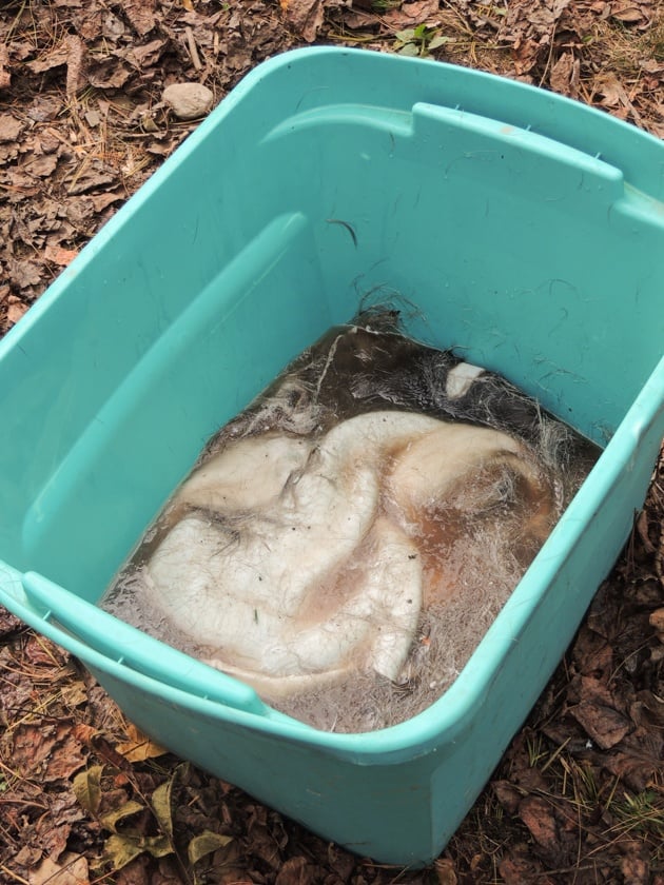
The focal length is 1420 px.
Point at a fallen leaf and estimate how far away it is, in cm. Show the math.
Position in the image: (134, 847)
Edges: (104, 851), (170, 843)
Apparent span = sqrt((170 - 104)^2 + (851 - 843)^2) = 66 px
True span: about 5.9 cm
Distance = focal length * true span / apparent span = 1420 * 5.9 / 66 = 126.9 cm
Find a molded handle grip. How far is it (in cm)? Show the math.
Position in the image: (131, 646)
Edges: (23, 589), (266, 713)
Apparent span = sqrt((266 - 23)^2 + (713 - 589)^2) = 273 px
True span: about 20.0 cm
Distance = focal length * true span / apparent span = 1420 * 20.0 / 273 = 104.0 cm
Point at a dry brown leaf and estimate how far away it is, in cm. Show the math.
Position in the image: (602, 723)
Edges: (572, 707), (623, 736)
Apparent span = sqrt((623 - 572)^2 + (736 - 707)^2) = 59 px
True span: about 5.4 cm
Distance = focal length * true span / apparent span = 1420 * 5.4 / 59 = 130.0 cm
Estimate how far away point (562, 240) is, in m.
1.34
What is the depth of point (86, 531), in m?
1.31
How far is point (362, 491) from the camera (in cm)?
137.4
